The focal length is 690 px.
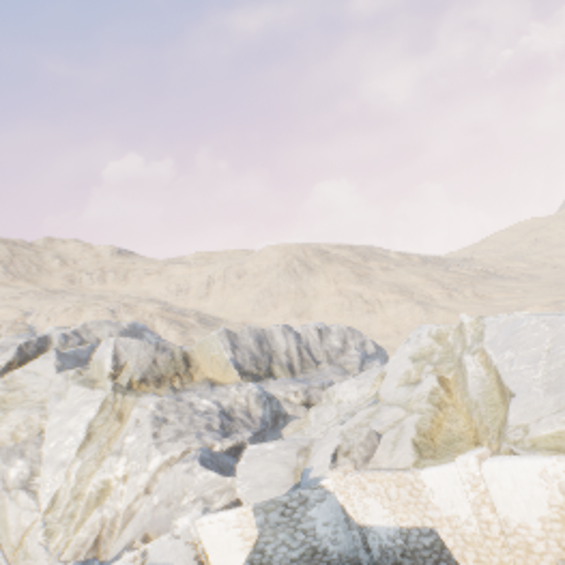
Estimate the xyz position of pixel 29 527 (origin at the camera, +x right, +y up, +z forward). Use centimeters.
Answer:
(-1373, -1398, 4051)

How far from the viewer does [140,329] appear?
65.5 meters

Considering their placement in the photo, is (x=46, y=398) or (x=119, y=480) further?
(x=46, y=398)

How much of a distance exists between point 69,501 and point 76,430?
4.09m

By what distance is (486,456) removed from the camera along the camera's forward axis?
1430 centimetres

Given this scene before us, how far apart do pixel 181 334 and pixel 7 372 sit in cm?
2973

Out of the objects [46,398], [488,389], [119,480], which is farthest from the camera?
[46,398]

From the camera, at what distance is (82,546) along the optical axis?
108 ft

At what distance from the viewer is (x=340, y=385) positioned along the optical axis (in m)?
34.7

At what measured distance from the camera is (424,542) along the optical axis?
16835mm

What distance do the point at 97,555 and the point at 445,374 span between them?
60.7 ft

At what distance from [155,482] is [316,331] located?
817 inches

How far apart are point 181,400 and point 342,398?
889 centimetres

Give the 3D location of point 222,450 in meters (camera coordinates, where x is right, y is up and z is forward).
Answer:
(-2.68, -8.21, 33.35)

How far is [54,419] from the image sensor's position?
4325 cm

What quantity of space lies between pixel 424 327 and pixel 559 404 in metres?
16.3

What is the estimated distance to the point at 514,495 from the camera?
13.4 meters

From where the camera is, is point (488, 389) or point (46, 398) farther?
point (46, 398)

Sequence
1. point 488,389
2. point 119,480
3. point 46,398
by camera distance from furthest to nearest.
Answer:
1. point 46,398
2. point 119,480
3. point 488,389

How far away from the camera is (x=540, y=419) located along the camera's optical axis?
16.4m

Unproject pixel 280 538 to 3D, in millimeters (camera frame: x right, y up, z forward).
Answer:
(-10, -8137, 21246)

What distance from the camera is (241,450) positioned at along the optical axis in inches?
1344
